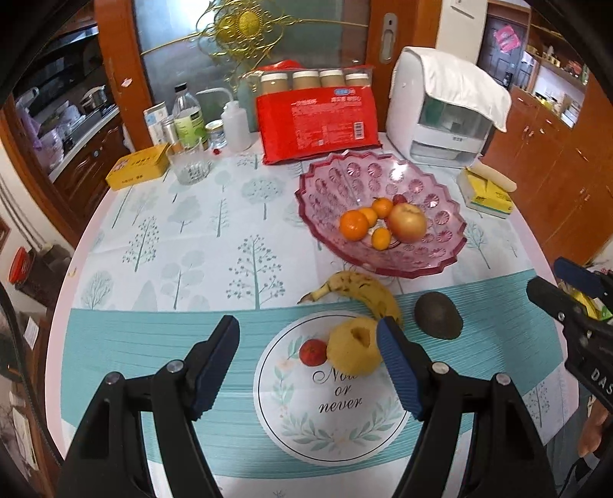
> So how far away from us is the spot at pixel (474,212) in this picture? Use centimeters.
That's 42.6 cm.
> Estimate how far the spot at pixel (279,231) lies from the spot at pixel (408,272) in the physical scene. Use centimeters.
Straight line: 21.4 cm.
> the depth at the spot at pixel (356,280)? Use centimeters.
About 30.4 cm from the camera.
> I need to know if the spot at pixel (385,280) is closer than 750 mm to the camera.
yes
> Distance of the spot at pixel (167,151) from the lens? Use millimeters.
Estimated at 417 mm.
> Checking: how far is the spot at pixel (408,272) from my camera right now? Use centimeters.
It's 26.2 cm away.
